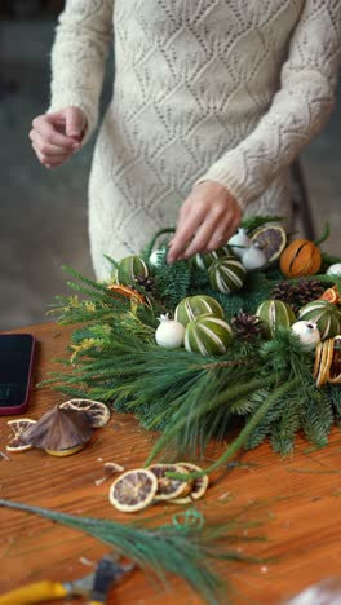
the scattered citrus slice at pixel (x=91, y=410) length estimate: 0.05 meters.
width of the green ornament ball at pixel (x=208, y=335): 0.05 meters.
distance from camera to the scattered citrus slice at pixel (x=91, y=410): 1.22 meters.
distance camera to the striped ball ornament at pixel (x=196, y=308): 1.24 meters.
